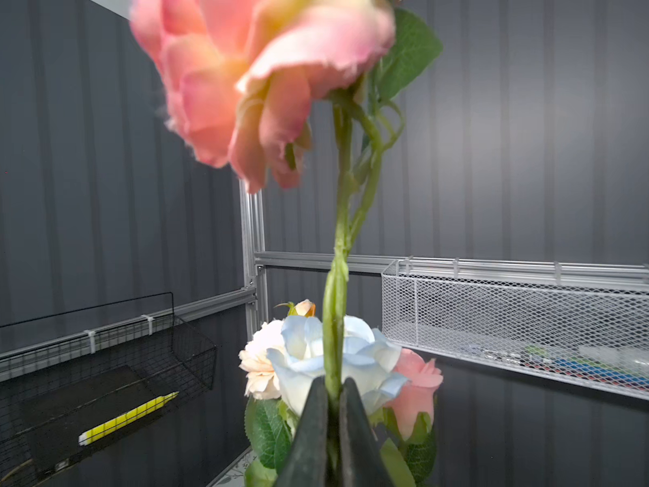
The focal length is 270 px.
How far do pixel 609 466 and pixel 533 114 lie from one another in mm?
514

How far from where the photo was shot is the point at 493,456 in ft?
1.61

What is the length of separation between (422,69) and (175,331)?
66.7cm

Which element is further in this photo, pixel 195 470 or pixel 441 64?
pixel 195 470

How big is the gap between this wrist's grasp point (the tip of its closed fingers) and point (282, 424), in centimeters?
13.9

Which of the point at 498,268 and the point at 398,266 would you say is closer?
the point at 498,268

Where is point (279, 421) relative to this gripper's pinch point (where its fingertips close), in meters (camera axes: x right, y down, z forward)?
(-0.035, 0.075, 0.111)

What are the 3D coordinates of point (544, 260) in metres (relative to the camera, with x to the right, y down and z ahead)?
(0.353, 0.025, 0.422)

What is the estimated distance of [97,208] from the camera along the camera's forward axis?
19.87 inches

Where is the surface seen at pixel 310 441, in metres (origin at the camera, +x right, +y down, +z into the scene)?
(-0.003, 0.042, 0.062)

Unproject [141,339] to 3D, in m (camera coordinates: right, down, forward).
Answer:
(-0.359, 0.176, 0.555)

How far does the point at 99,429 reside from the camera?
386 mm

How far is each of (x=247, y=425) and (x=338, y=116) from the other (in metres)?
0.22

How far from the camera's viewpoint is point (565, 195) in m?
0.40

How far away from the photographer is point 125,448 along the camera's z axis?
550 millimetres

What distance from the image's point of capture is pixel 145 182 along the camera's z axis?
56.8cm

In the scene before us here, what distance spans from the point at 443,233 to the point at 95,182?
63.9 cm

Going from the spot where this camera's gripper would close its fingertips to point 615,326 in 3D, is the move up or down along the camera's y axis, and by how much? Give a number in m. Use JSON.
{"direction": "down", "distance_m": 0.050}

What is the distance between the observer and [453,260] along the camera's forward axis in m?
0.49

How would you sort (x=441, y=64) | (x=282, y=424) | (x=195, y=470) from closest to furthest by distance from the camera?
(x=282, y=424)
(x=441, y=64)
(x=195, y=470)

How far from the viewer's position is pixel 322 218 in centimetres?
66.4

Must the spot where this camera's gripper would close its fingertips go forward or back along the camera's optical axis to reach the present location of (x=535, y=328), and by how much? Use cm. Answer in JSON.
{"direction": "forward", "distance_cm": 29.5}

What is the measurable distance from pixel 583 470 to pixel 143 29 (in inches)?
26.96

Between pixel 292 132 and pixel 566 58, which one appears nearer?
pixel 292 132

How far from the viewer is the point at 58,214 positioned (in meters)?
0.46

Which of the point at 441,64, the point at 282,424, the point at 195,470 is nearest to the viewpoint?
the point at 282,424

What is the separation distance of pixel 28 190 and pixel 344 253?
0.58 m
